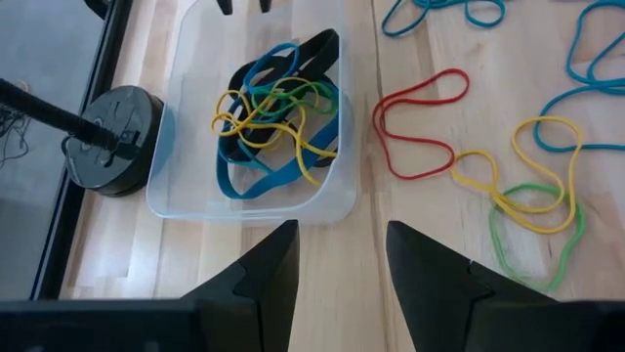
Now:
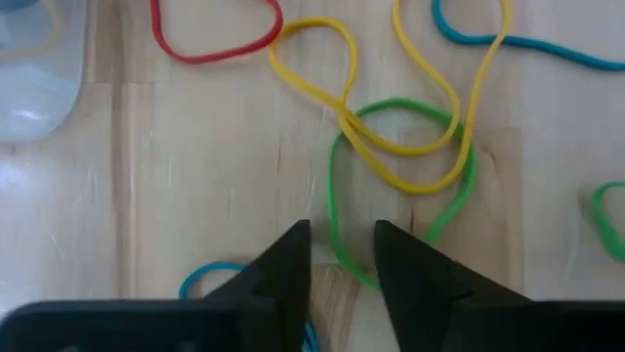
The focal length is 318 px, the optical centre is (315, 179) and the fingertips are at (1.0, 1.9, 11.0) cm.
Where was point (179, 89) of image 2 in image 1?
[404, 192]
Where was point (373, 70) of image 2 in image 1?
[507, 172]
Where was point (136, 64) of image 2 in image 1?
[380, 183]
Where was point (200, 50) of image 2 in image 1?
[413, 172]
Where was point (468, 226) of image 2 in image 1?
[588, 250]
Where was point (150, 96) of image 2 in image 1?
[389, 197]
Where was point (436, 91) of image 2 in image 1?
[546, 178]
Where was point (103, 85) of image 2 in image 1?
[365, 194]
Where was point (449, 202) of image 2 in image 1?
[571, 236]
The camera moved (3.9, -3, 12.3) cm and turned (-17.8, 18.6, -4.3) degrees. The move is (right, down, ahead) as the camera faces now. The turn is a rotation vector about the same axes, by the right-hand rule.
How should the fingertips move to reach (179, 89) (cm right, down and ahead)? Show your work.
In image 1: (404, 192)
Lens distortion: small
With the camera's turn undone = (404, 192) rotated by (17.8, -18.6, 4.3) degrees = (302, 94)
Disparity in x = 302 - 179 = 123 px
Pixels from centre = 302 - 315 = -13 px
Depth = (focal length · move right - pixels from centre · move ahead) / disparity = (318 · 3.9 - (-13) · 12.3) / 123 = (1240.2 - (-159.9)) / 123 = 1400.1 / 123 = 11.4 cm
Right of the camera = (x - centre x) · depth / focal length = (179 - 315) · 11.4 / 318 = -4.9 cm
Down from the camera = (y - centre y) · depth / focal length = (89 - 179) · 11.4 / 318 = -3.2 cm
Offset = (right, down, depth) - fingertips = (-4.9, -3.2, 11.4) - (1.0, 1.9, 11.0) = (-5.9, -5.1, 0.4) cm
Is that point where the fingertips would close? no
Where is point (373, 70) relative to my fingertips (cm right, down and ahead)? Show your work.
In image 1: (507, 172)
Lens distortion: small, but the shift is too small to rely on once the turn is undone
Depth by eye ≈ 11.1 cm
Right of the camera = (x - centre x) · depth / focal length = (373 - 315) · 11.1 / 318 = 2.0 cm
Down from the camera = (y - centre y) · depth / focal length = (70 - 179) · 11.1 / 318 = -3.8 cm
Offset = (right, down, depth) - fingertips = (2.0, -3.8, 11.1) - (1.0, 1.9, 11.0) = (1.0, -5.7, 0.1) cm
Is that point where the fingertips would close? no
